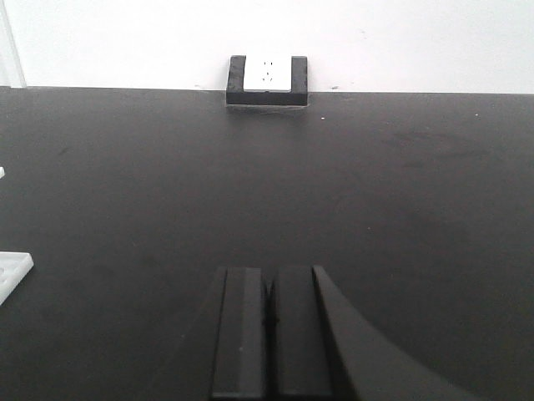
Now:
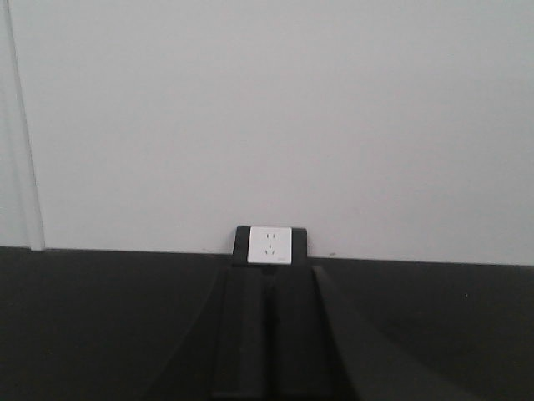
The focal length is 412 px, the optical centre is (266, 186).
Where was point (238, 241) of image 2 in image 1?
[232, 69]
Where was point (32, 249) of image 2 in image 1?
[12, 87]
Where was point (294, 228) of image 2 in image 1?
[293, 56]
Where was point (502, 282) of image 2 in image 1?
[515, 106]
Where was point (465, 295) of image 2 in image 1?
[476, 115]
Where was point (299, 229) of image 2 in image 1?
[299, 57]
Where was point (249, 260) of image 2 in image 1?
[245, 88]
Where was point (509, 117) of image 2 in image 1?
out of view
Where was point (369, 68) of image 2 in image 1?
out of view
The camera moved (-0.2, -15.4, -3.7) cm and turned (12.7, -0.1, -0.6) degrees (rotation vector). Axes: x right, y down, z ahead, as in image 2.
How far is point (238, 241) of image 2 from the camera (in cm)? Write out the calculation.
Same point in image 1: (232, 69)
Lens distortion: small
Corrected for the turn = (232, 69) rotated by (-12.7, 0.1, 0.6) degrees = (235, 163)
Shift in y = 163 - 241 = -78 px
Pixels from centre = 163 - 186 = -23 px
Depth = (focal length · move down - pixels from centre · move ahead) / shift = (412 · (-15.4) - (-23) · (-3.7)) / (-78) = (-6344.8 - 85.1) / (-78) = -6429.9 / (-78) = 82.4 cm
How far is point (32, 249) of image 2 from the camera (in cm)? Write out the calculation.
Same point in image 1: (12, 87)
Lens distortion: small
Corrected for the turn = (12, 87) rotated by (-12.7, 0.1, 0.6) degrees = (21, 178)
Shift in y = 178 - 249 = -71 px
Pixels from centre = 178 - 186 = -8 px
Depth = (focal length · move down - pixels from centre · move ahead) / shift = (412 · (-15.4) - (-8) · (-3.7)) / (-71) = (-6344.8 - 29.6) / (-71) = -6374.4 / (-71) = 89.8 cm
